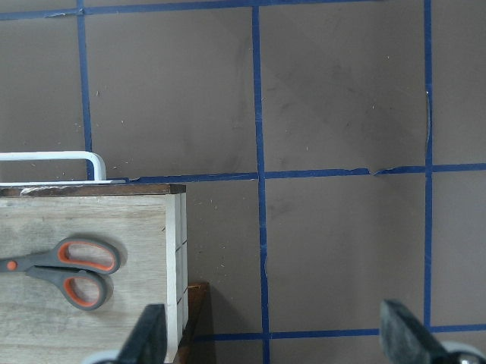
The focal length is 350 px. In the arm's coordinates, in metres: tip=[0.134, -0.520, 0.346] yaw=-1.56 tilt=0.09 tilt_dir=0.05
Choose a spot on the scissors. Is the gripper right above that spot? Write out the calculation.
Scissors: at (71, 273)
Spot straight below the gripper: (256, 219)
Offset right in the picture ≈ -0.202 m
Offset up in the picture ≈ -0.038 m
Picture right, in the arm's axes = (cos(yaw), sin(yaw)) = (cos(-1.56), sin(-1.56)) = (0.011, -1.000)
Picture up, in the arm's axes = (-sin(yaw), cos(yaw)) = (1.000, 0.011)
Move = offset right × picture right + offset up × picture up = -0.202 × (0.011, -1.000) + (-0.038) × (1.000, 0.011) = (-0.040, 0.202) m
Target = tip + move = (0.134, -0.520) + (-0.040, 0.202) = (0.094, -0.318) m
Length of the move = √((-0.040)² + 0.202²) = 0.206 m
Lined up (within 0.02 m)? 0.206 ≥ 0.02, so no
